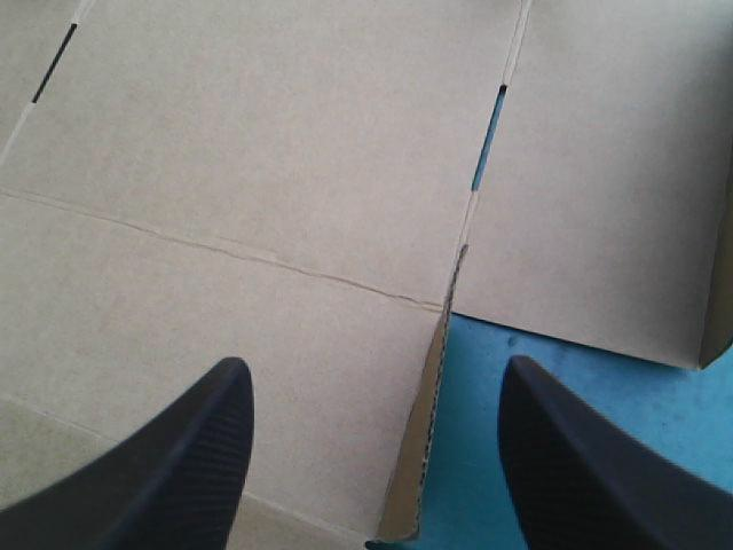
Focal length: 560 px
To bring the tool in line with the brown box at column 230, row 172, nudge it left.
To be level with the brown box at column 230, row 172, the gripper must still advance 19.9 centimeters.
